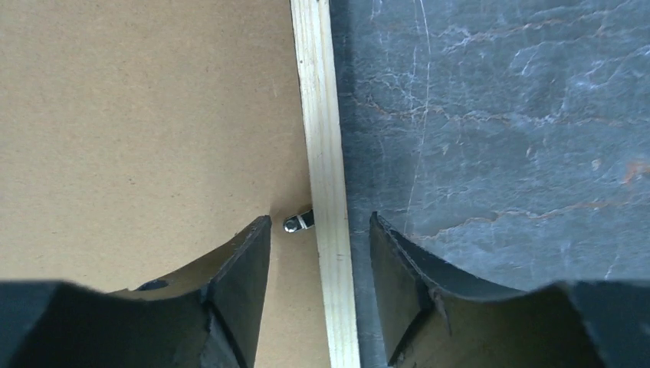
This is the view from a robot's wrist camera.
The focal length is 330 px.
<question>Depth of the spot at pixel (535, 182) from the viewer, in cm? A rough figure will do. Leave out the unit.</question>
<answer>16</answer>
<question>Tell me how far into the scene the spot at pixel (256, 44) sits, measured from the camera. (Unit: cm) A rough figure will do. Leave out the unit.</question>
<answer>14</answer>
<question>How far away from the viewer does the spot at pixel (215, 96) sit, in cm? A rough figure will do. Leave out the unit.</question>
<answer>15</answer>
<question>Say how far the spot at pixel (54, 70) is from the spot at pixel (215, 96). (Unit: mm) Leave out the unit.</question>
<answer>73</answer>
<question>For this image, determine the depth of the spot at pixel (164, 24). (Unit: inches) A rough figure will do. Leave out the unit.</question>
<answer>6</answer>
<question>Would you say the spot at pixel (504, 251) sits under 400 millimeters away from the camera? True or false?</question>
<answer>True.</answer>
